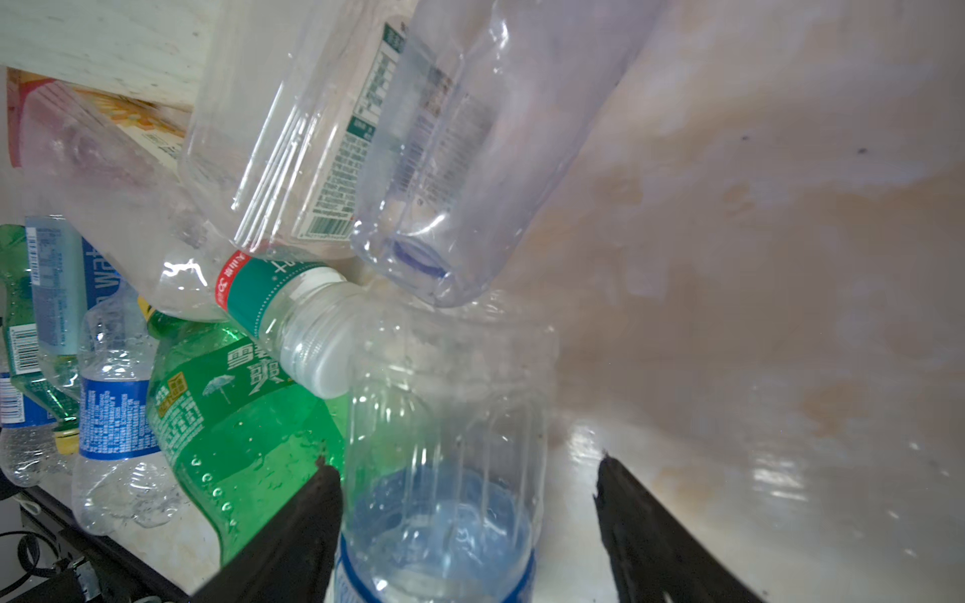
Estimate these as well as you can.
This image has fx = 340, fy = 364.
As seen from the camera, a string stretched from the green bottle located at (243, 428) to the gripper would run in which direction, right or left?
Answer:
right
If a tool sits on the left side of the blue label located at (115, 432) in the camera's view and pushes it sideways, will the blue label located at (115, 432) move away from the gripper?
Answer:
no
